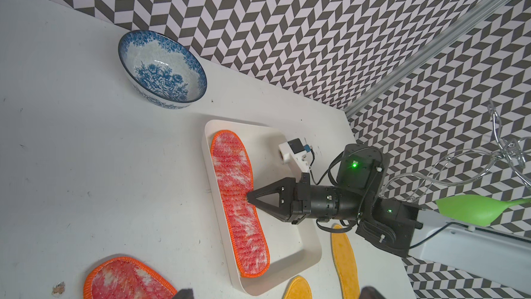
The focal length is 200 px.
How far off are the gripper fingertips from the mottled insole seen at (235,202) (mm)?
about 265mm

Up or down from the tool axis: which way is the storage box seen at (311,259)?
down

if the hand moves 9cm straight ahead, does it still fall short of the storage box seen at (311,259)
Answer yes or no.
yes

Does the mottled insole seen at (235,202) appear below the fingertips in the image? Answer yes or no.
no

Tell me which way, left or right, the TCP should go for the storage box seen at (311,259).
right

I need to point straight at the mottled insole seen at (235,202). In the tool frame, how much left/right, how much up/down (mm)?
left: 50mm, down: 113mm

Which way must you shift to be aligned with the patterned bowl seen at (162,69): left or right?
left

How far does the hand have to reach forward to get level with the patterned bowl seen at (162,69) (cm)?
about 34.3cm

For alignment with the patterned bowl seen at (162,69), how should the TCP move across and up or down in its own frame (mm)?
left: 183mm, up: 82mm

